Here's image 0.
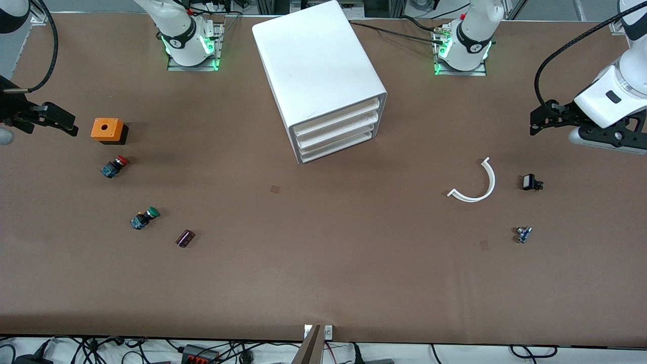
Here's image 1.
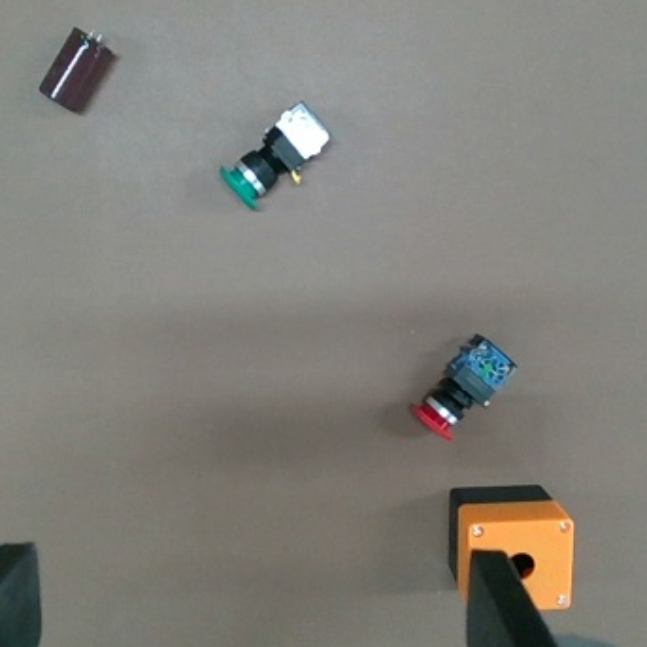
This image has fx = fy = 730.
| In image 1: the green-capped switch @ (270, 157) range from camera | 514 millimetres. |
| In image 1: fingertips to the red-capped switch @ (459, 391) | 403 millimetres. |
